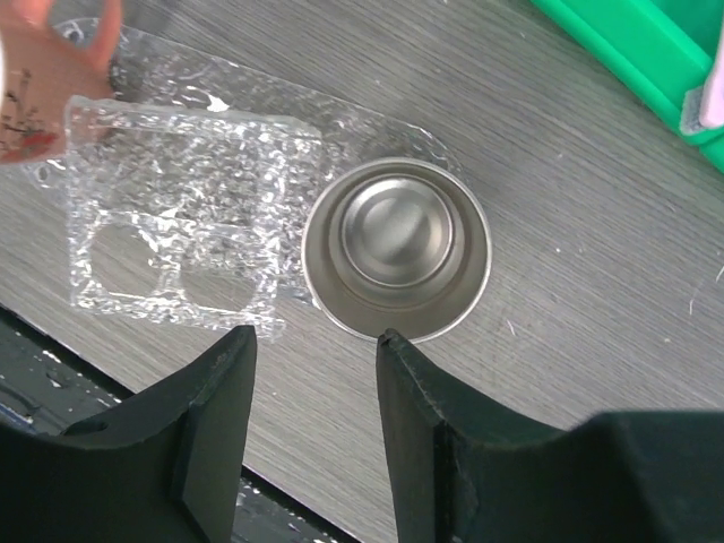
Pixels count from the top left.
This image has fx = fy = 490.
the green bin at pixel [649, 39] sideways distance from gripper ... right: 0.15 metres
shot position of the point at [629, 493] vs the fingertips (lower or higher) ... lower
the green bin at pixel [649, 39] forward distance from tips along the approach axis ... 0.13 metres
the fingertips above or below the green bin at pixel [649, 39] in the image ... below
